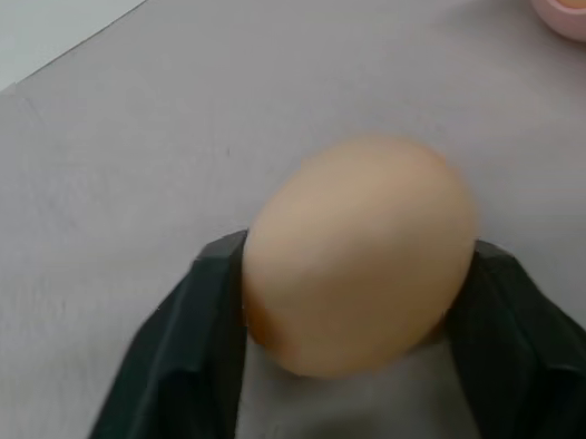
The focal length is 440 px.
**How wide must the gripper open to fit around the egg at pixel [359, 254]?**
My estimate is 5.0 centimetres.

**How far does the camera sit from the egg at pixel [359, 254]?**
7.3 centimetres or so.

